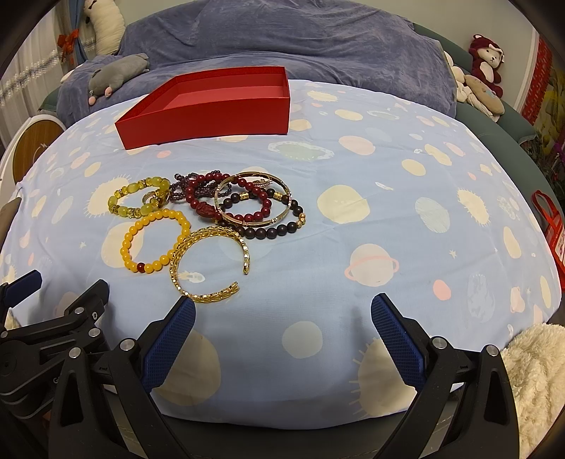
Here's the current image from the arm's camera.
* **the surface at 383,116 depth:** 0.324 m
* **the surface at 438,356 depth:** 0.056 m
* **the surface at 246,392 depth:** 0.101 m
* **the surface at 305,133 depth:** 0.258 m
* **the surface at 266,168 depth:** 0.210 m
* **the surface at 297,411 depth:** 0.096 m
